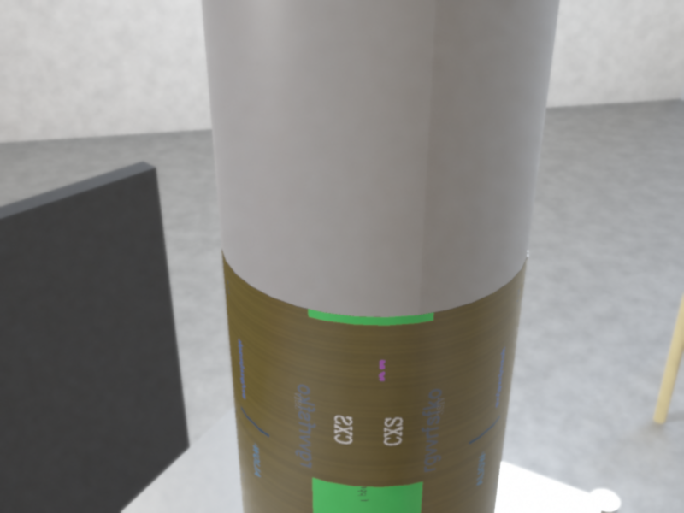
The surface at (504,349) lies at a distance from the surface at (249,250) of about 76 mm.
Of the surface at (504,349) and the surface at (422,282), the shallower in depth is the surface at (422,282).
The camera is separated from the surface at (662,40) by 3839 mm.
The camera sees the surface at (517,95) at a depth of 184 mm.
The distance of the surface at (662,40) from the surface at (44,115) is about 2821 mm.
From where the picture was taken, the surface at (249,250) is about 207 mm away.
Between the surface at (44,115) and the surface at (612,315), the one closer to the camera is the surface at (612,315).
